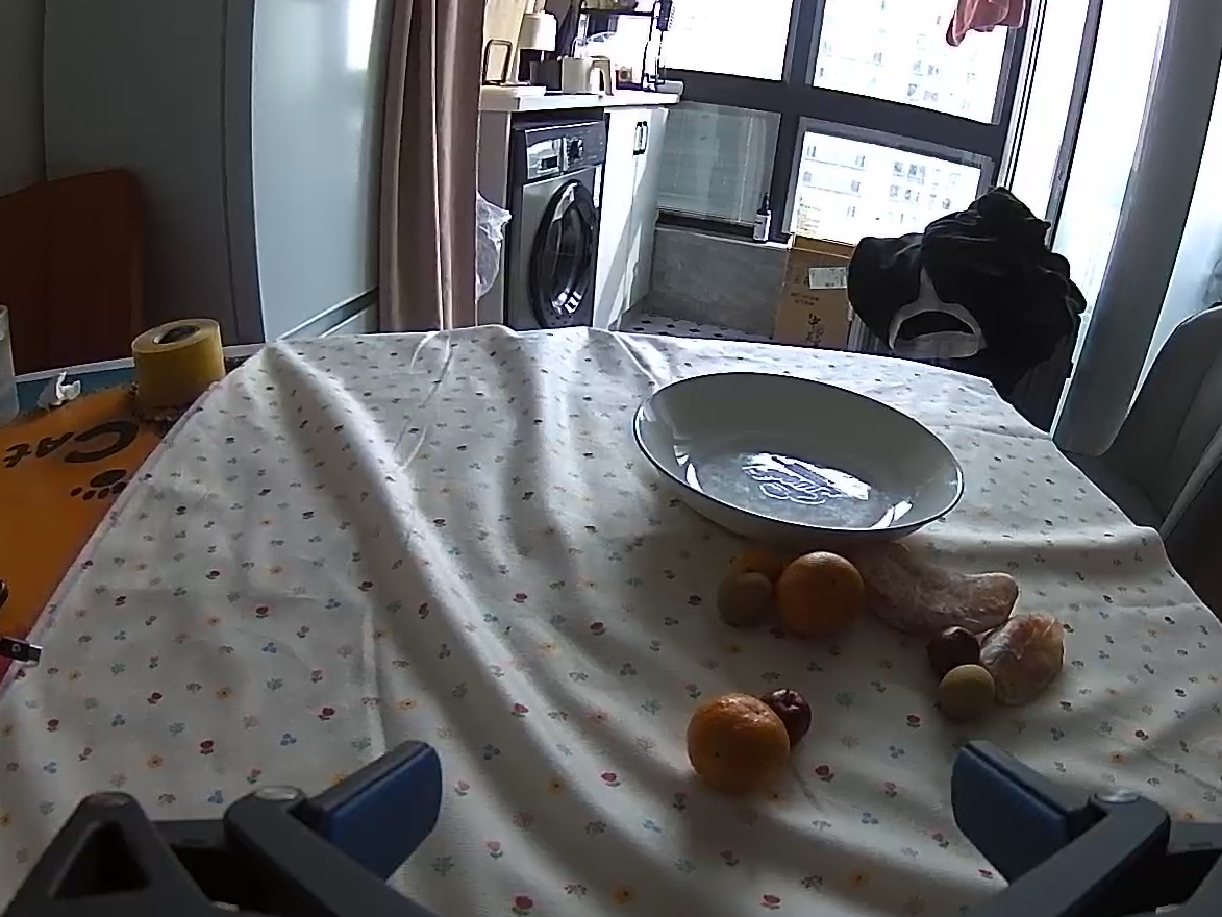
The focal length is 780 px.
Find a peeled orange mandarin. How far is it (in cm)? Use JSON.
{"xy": [822, 589], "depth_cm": 36.6}
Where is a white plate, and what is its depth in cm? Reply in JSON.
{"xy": [775, 457], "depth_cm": 52.4}
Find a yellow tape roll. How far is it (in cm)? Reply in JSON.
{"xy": [179, 358], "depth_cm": 49.8}
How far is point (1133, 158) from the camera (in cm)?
116.9
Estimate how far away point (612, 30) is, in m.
2.447
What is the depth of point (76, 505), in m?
0.392
